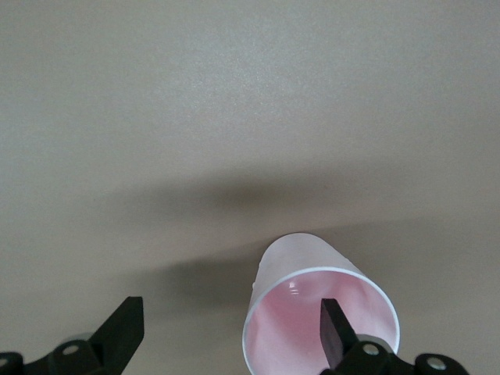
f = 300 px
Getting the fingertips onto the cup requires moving 3.4 centimeters right, 2.7 centimeters up and 2.1 centimeters back.
